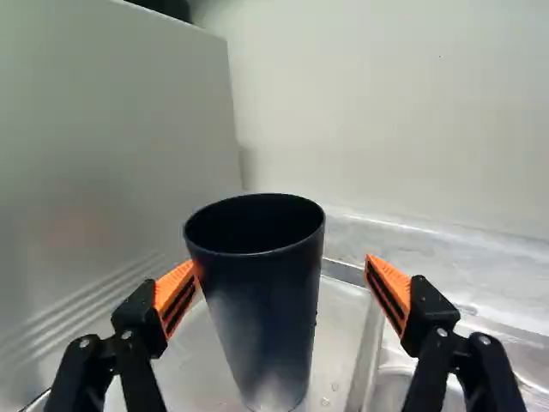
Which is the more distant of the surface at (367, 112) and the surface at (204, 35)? The surface at (367, 112)
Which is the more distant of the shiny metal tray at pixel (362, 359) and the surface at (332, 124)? The surface at (332, 124)
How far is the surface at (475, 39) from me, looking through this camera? 0.199 meters
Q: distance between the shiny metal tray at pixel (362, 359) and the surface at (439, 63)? 0.324 meters
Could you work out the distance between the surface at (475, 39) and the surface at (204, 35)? 0.287 meters
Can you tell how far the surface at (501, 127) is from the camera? 0.216 meters
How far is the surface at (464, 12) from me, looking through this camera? 0.195 meters
